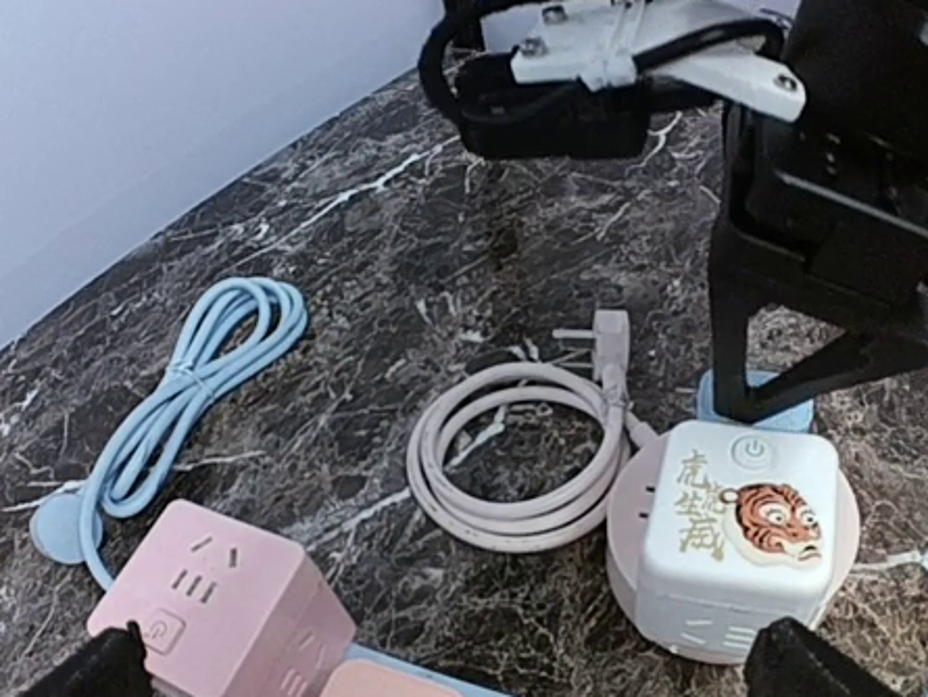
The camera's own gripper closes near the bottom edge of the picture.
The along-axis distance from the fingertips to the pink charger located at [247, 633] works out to seven centimetres.
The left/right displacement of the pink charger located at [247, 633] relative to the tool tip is six centimetres left.
